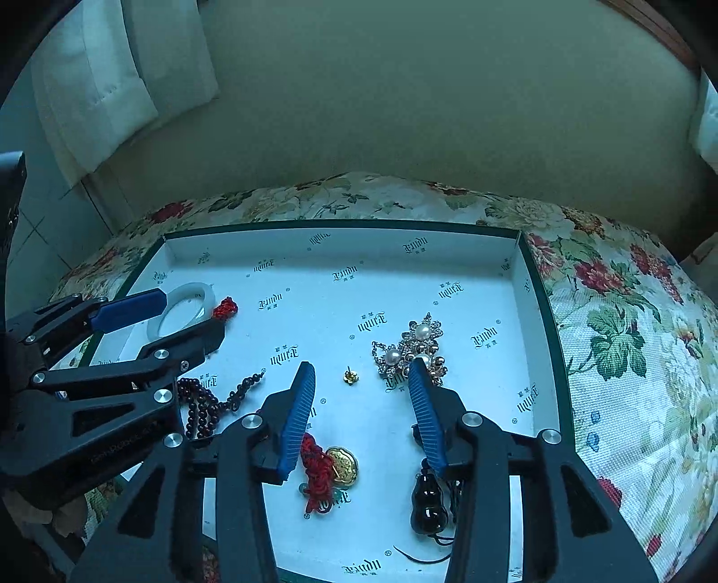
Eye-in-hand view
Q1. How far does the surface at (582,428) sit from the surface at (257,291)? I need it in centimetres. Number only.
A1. 24.5

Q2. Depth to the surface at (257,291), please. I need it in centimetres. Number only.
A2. 20.3

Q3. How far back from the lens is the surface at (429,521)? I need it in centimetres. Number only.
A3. 8.8

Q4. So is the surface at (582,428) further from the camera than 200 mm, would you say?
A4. No

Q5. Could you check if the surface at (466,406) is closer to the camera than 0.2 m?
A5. Yes

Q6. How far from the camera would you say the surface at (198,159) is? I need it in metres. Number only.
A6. 0.380

